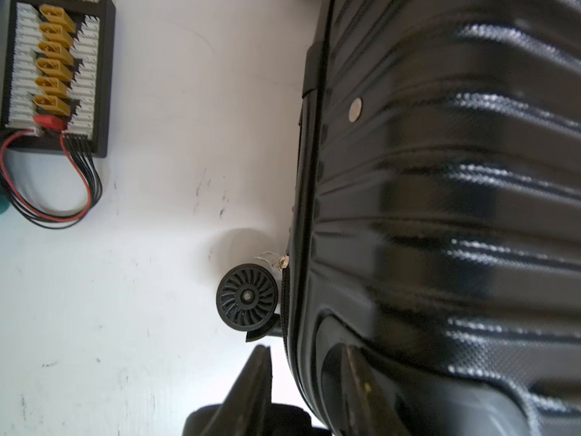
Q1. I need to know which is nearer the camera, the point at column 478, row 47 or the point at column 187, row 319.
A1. the point at column 478, row 47

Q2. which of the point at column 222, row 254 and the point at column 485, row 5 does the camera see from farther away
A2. the point at column 222, row 254

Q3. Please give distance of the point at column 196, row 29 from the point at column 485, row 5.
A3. 0.268 meters

